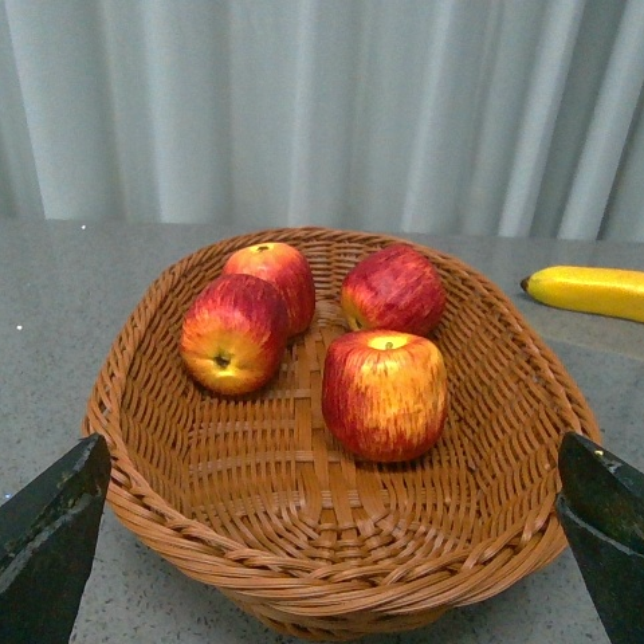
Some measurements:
**Question:** By how much, and which way, is the yellow-streaked apple at (234, 322) off to the side of the gripper, in centimeters? Use a full sentence.
**Answer:** Laterally, the yellow-streaked apple at (234, 322) lies away from the gripper tips by 3.3 centimetres to the left.

**Question:** If the end effector should aim straight at the apple basket at (336, 546), what in-plane move is needed, in centimeters? Use a full sentence.
**Answer:** Getting the TCP in line with the apple basket at (336, 546) takes 1.8 centimetres to the right and 14.1 centimetres down.

**Question:** If the end effector travels 45 centimetres straight along where it's pointed, does it stop short of the yellow-streaked apple at (234, 322)? True or false?
**Answer:** false

**Question:** Distance of the apple basket at (336, 546) from the lens, in centimeters? Use a full sentence.
**Answer:** Seen from the camera, the apple basket at (336, 546) lies at a depth of 24.7 centimetres.

